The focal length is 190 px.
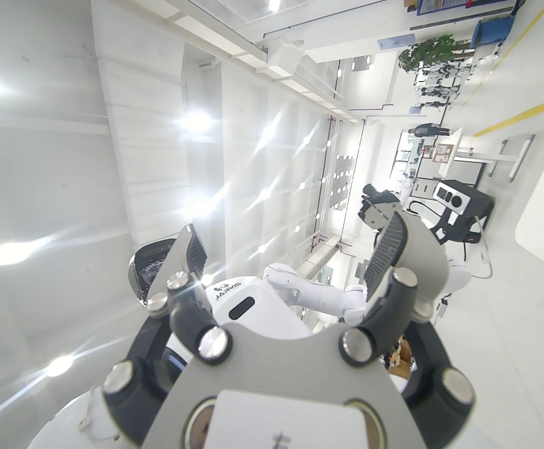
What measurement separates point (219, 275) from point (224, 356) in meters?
5.429

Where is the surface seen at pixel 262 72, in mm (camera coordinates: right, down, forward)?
(-634, -3379, 4640)

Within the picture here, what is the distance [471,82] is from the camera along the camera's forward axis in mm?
4003

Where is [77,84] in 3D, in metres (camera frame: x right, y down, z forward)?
(-3.391, -2.017, 3.026)

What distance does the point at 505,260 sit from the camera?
5.857 ft

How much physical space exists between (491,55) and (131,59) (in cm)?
635.5

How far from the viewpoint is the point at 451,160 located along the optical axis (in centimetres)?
195.2

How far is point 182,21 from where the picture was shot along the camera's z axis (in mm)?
3314

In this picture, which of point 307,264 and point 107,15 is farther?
point 307,264

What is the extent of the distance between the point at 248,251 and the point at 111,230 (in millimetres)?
3022

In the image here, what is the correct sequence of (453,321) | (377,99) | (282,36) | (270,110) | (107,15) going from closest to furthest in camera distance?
(453,321), (107,15), (282,36), (270,110), (377,99)

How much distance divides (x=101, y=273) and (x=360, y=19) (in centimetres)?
692.8

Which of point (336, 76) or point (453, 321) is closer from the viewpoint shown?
point (453, 321)

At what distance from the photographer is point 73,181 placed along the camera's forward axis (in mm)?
3247

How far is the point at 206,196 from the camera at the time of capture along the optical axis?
187.52 inches

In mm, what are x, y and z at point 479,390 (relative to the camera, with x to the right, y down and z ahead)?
(1617, 1524, 1583)

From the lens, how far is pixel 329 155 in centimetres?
760.9

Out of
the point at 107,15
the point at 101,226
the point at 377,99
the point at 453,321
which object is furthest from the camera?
the point at 377,99

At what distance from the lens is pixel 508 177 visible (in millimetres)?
2153

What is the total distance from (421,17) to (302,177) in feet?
14.785

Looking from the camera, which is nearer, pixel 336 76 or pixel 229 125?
pixel 229 125

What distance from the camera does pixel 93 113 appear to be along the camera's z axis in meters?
3.243

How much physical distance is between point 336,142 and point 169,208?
627.8cm
